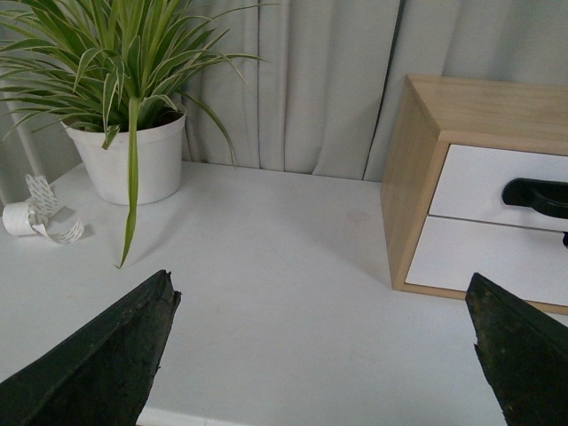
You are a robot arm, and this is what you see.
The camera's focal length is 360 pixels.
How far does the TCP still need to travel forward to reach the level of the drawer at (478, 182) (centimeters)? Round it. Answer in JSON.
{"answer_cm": 24}
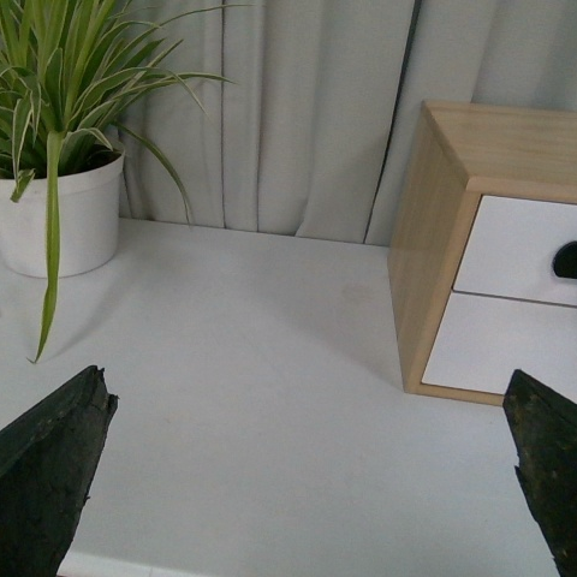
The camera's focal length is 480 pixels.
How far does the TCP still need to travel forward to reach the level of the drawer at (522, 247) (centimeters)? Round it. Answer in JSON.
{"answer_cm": 24}
